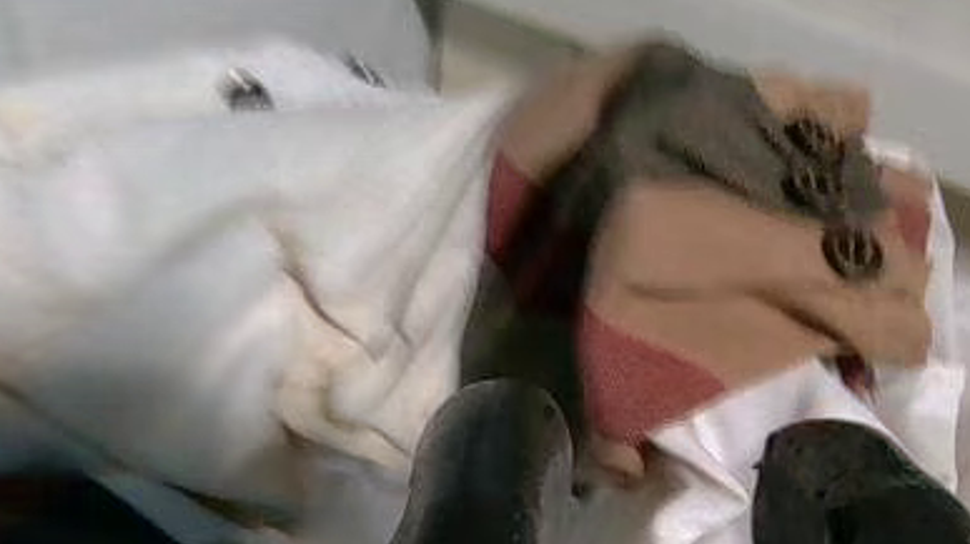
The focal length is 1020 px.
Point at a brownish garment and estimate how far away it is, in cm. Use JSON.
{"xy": [660, 279], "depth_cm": 15.1}
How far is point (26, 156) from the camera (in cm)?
20.6
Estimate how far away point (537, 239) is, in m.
0.17
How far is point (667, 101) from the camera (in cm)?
16.7
